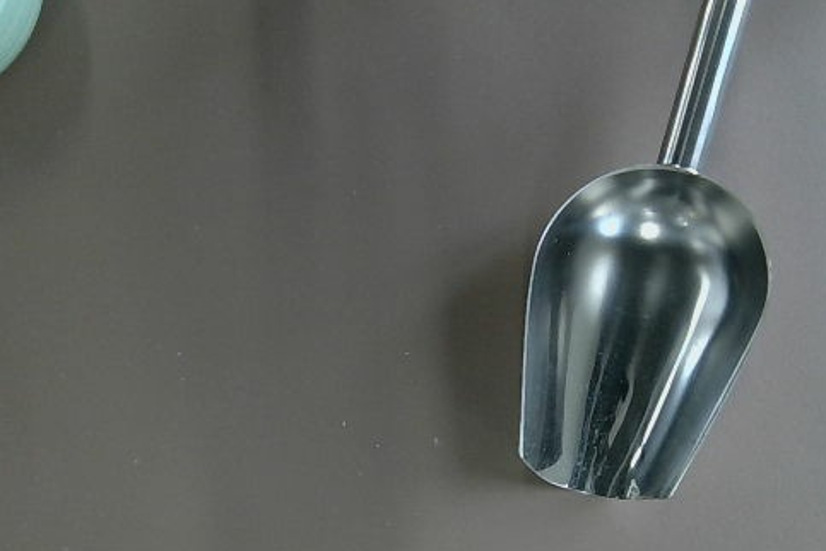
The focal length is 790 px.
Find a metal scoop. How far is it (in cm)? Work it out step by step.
Position in the image: (649, 284)
Opposite edges: (560, 211), (758, 236)
Size in the image = sqrt((758 - 560)**2 + (236 - 211)**2) = 200 px
Real size ~ 8.1 cm
Distance = focal length * real size / size in the image = 790 * 8.1 / 200 = 32.0 cm
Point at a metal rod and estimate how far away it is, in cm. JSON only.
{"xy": [724, 7], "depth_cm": 31.0}
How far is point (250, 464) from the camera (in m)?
0.369
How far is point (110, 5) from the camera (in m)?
0.364
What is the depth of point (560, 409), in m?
0.348
